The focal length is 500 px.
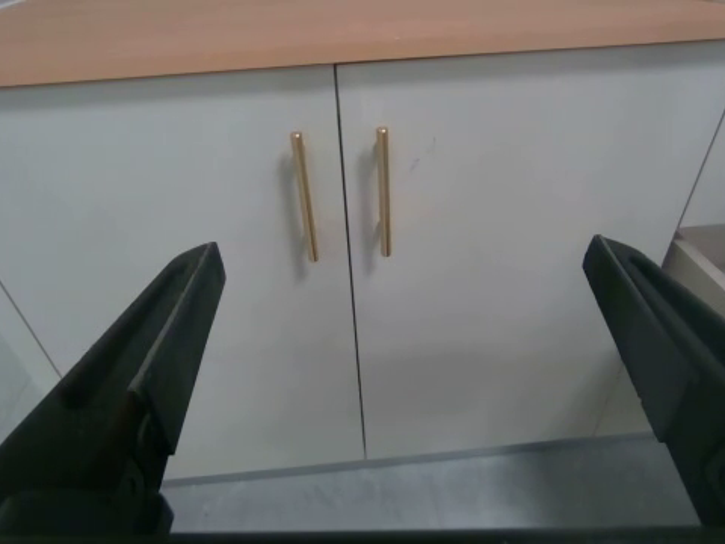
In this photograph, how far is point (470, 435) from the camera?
0.808 metres

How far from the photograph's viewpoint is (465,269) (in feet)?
1.929

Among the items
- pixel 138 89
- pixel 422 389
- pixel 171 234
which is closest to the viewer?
pixel 138 89

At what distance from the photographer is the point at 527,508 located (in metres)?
0.858

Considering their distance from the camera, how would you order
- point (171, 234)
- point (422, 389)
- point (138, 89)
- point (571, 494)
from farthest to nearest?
1. point (571, 494)
2. point (422, 389)
3. point (171, 234)
4. point (138, 89)

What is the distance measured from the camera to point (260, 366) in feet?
2.158

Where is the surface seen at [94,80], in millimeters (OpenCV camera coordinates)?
(-227, -162, 422)

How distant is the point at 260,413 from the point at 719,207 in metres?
0.650

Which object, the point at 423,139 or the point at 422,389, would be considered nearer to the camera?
the point at 423,139

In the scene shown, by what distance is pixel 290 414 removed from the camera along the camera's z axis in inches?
28.63

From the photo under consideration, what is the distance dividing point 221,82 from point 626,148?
406 mm

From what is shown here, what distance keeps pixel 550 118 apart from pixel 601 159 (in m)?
0.082

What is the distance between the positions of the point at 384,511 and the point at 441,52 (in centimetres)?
75.6

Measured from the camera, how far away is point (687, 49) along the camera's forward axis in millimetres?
454

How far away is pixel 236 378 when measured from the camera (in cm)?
66.8

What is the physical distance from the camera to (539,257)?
59.0 cm

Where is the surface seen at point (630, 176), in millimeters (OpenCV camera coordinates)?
(291, -104, 534)

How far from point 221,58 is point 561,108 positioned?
31.6 centimetres

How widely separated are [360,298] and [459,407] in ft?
0.924

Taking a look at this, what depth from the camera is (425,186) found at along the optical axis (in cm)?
51.3

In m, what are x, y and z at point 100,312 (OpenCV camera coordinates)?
(-0.305, 0.047, 0.576)

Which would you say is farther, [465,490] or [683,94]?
[465,490]

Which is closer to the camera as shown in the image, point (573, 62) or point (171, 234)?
point (573, 62)
